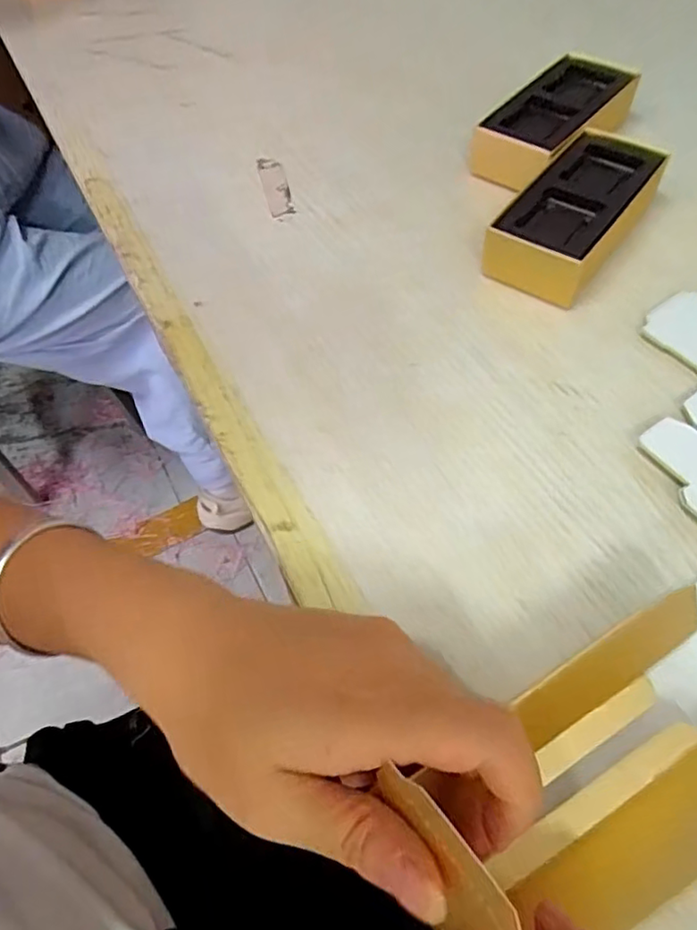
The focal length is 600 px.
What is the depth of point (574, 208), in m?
0.32
